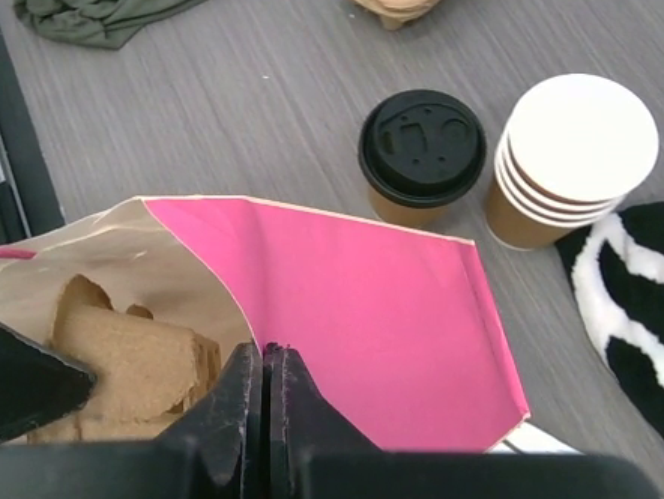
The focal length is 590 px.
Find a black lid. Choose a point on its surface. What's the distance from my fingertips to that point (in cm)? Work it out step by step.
Where the fingertips would meet: pixel (270, 360), depth: about 14.9 cm
Black lid: pixel (421, 140), depth: about 40.3 cm
Ahead = object depth - fingertip depth = 40.3 - 14.9 = 25.4 cm
Right of the fingertips: about 9.9 cm
Down from the fingertips: about -12.0 cm
Straight-line distance = sqrt(ahead^2 + right^2 + down^2) = sqrt(25.4^2 + 9.9^2 + (-12.0)^2) = 29.8 cm
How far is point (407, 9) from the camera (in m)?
0.486
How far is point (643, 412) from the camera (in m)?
0.434
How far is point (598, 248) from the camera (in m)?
0.457
